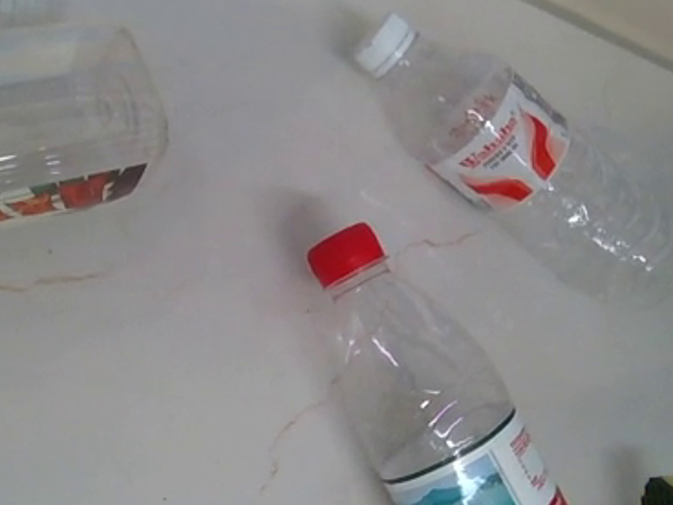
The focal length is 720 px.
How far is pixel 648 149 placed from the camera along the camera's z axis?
1.925 feet

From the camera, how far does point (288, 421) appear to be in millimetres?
309

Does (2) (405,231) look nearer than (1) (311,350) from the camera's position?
No

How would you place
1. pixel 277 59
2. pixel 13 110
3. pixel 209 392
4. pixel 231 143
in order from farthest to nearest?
pixel 277 59 > pixel 231 143 > pixel 209 392 > pixel 13 110

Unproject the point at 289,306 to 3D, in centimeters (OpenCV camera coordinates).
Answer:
(-2.2, 2.5, 33.2)

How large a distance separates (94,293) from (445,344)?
0.146 metres

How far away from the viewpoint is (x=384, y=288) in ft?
1.026

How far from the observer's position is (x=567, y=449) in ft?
1.331

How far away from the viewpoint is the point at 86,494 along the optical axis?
250 mm

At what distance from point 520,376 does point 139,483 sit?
0.739ft

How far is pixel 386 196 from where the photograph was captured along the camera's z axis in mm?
396

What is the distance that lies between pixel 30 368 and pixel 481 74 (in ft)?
0.887

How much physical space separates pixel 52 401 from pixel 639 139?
0.495 meters

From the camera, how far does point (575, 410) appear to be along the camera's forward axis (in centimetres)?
42.1

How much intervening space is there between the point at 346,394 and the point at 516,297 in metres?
0.154

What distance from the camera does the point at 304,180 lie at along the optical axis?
1.199ft

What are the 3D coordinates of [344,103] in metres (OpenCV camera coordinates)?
(0.004, -0.083, 0.404)

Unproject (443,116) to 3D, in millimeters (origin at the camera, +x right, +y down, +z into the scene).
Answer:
(56, -73, 390)

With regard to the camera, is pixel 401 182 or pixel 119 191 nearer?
pixel 119 191

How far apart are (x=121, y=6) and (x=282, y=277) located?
0.153m

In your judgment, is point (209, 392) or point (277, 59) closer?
point (209, 392)

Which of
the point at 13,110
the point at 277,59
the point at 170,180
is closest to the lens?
the point at 13,110

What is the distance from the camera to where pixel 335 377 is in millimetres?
331
